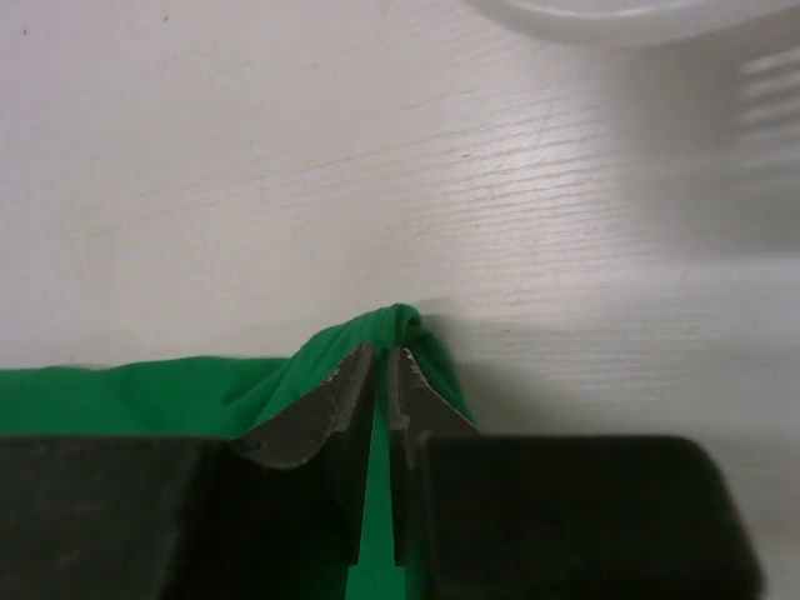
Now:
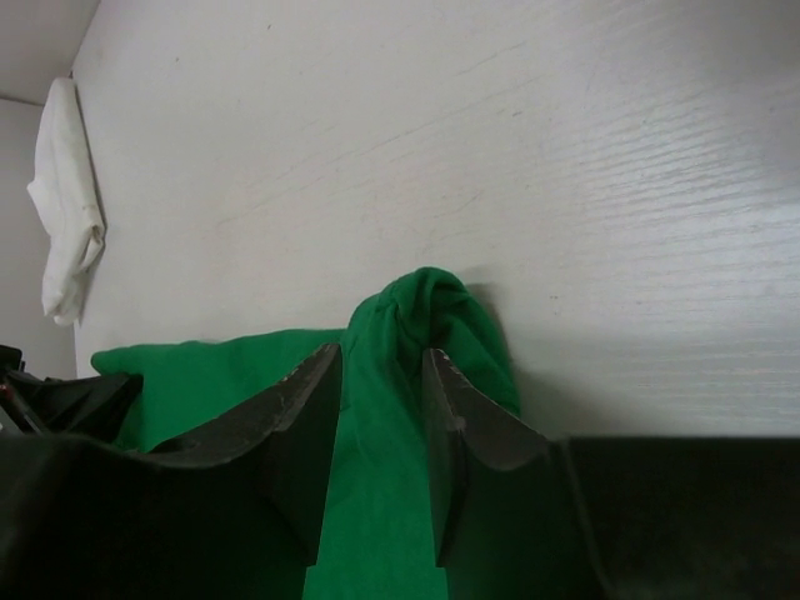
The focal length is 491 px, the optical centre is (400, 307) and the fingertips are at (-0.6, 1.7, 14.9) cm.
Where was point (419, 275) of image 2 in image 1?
[395, 311]
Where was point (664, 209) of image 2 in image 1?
[607, 257]
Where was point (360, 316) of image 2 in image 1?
[321, 345]
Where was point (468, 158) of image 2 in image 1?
[415, 192]
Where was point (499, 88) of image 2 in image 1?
[448, 128]
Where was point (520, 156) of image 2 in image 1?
[471, 197]
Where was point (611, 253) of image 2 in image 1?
[559, 292]
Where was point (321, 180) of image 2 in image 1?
[240, 197]
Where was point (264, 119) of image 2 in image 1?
[160, 121]
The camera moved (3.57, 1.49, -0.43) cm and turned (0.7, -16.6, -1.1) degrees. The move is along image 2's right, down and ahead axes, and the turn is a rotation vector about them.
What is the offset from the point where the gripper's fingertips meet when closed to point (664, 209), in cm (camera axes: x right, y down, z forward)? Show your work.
Match in image 1: (607, 257)
Lens distortion: small
Without the rotation = (607, 257) rotated by (-0.7, 16.6, 1.1) degrees = (805, 260)
Shift in x = 805 - 664 = 141 px
Pixels from centre = 805 - 400 = 405 px
Depth = (focal length × move right - pixels from centre × move ahead) / shift = (491 × 3.57 - 405 × (-0.43)) / 141 = (1752.87 - (-174.15)) / 141 = 1927.02 / 141 = 13.7 cm
Right of the camera = (x - centre x) × depth / focal length = (664 - 400) × 13.7 / 491 = 7.4 cm
Down from the camera = (y - centre y) × depth / focal length = (209 - 307) × 13.7 / 491 = -2.7 cm
From the fingertips = (right, down, depth) - fingertips = (7.4, -2.7, 13.7) - (-0.6, 1.7, 14.9) = (8.0, -4.4, -1.2) cm
Between the fingers? no
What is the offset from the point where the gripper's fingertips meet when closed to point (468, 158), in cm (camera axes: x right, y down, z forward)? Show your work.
Match in image 1: (415, 192)
Lens distortion: small
Without the rotation = (415, 192) rotated by (-0.7, 16.6, 1.1) degrees = (565, 194)
Shift in x = 565 - 468 = 97 px
Pixels from centre = 565 - 400 = 165 px
Depth = (focal length × move right - pixels from centre × move ahead) / shift = (491 × 3.57 - 165 × (-0.43)) / 97 = (1752.87 - (-70.95)) / 97 = 1823.82 / 97 = 18.8 cm
Right of the camera = (x - centre x) × depth / focal length = (468 - 400) × 18.8 / 491 = 2.6 cm
Down from the camera = (y - centre y) × depth / focal length = (158 - 307) × 18.8 / 491 = -5.7 cm
From the fingertips = (right, down, depth) - fingertips = (2.6, -5.7, 18.8) - (-0.6, 1.7, 14.9) = (3.2, -7.4, 3.9) cm
Between the fingers? no
